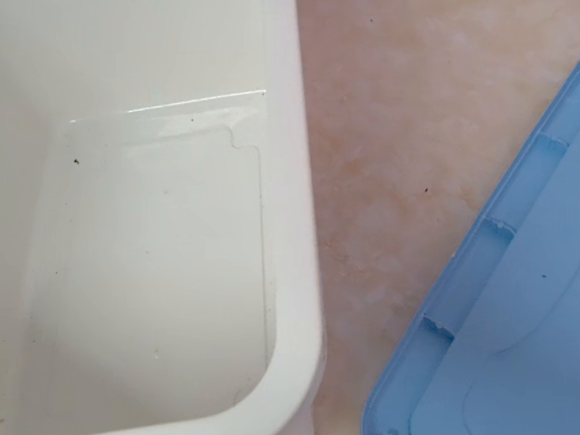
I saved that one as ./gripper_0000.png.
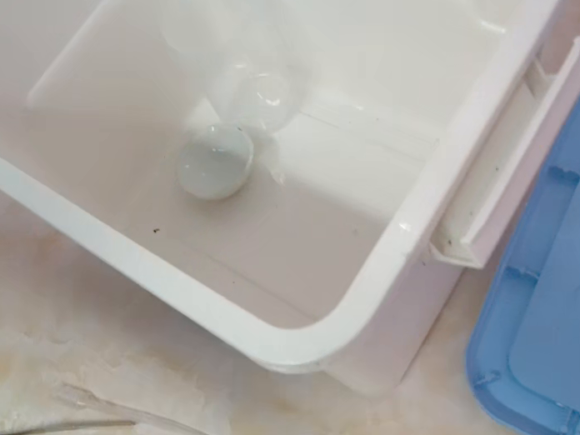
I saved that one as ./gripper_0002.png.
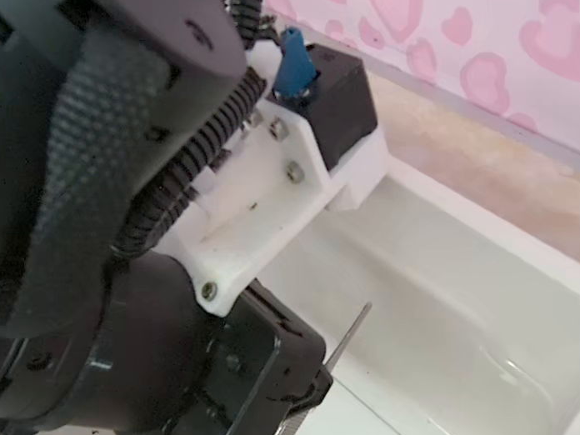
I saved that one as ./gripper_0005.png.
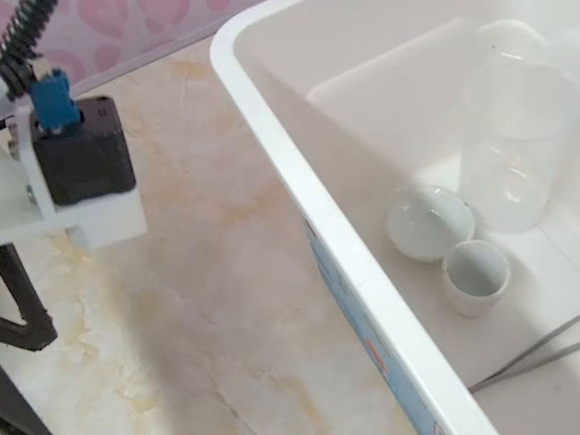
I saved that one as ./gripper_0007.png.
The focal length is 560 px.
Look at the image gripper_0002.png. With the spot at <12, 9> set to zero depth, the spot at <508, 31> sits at -15.8 cm.
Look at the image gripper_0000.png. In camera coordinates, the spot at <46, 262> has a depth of 39.7 cm.
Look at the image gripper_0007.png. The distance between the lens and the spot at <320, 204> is 24.2 cm.
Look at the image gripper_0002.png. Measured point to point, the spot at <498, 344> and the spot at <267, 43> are 28.6 cm apart.
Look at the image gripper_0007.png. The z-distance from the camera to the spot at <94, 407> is 39.4 cm.
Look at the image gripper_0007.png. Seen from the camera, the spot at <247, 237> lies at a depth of 46.2 cm.
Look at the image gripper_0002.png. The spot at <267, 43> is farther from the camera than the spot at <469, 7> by 15.2 cm.
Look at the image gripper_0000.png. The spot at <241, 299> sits 35.3 cm from the camera.
